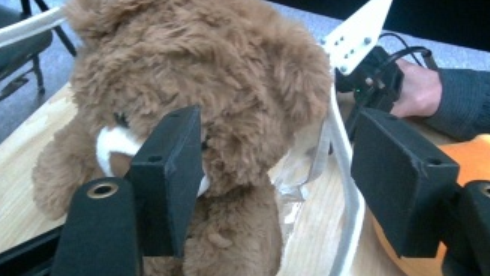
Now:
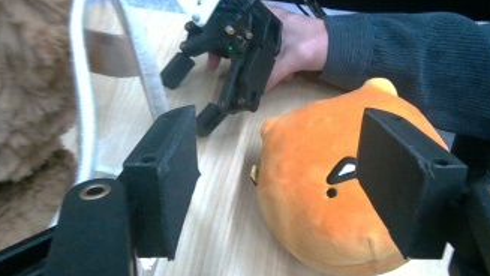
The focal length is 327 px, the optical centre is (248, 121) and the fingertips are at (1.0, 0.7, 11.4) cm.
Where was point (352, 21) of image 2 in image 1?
[466, 78]
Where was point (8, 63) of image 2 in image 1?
[290, 120]
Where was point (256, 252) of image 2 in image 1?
[363, 264]
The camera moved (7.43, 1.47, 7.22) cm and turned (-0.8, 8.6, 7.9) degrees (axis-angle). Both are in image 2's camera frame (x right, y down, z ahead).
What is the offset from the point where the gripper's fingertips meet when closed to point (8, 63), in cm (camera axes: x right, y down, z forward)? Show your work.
Match in image 1: (290, 120)
Lens distortion: small
Corrected for the turn = (290, 120) rotated by (0.8, -8.6, -7.9) degrees = (240, 113)
Parallax in x = 240 - 8 = 232 px
Pixels from centre = 240 - 248 = -8 px
Depth = (focal length * move right - pixels from centre * move ahead) / parallax = (327 * 7.43 - (-8) * 7.22) / 232 = (2429.61 - (-57.76)) / 232 = 2487.37 / 232 = 10.7 cm
Right of the camera = (x - centre x) * depth / focal length = (8 - 248) * 10.7 / 327 = -7.9 cm
Down from the camera = (y - centre y) * depth / focal length = (63 - 121) * 10.7 / 327 = -1.9 cm
From the fingertips = (right, down, depth) - fingertips = (-7.9, -1.9, 10.7) - (1.0, 0.7, 11.4) = (-8.9, -2.6, -0.7) cm
Is that point where the fingertips would close? no
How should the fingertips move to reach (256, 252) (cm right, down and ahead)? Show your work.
Match in image 1: (363, 264)
Lens distortion: small
Corrected for the turn = (363, 264) rotated by (0.8, -8.6, -7.9) degrees = (327, 240)
Parallax in x = 327 - 256 = 71 px
Pixels from centre = 327 - 248 = 79 px
Depth = (focal length * move right - pixels from centre * move ahead) / parallax = (327 * 7.43 - 79 * 7.22) / 71 = (2429.61 - 570.38) / 71 = 1859.23 / 71 = 26.2 cm
Right of the camera = (x - centre x) * depth / focal length = (256 - 248) * 26.2 / 327 = 0.6 cm
Down from the camera = (y - centre y) * depth / focal length = (252 - 121) * 26.2 / 327 = 10.5 cm
From the fingertips = (right, down, depth) - fingertips = (0.6, 10.5, 26.2) - (1.0, 0.7, 11.4) = (-0.4, 9.8, 14.8) cm
Is that point where the fingertips would close? no
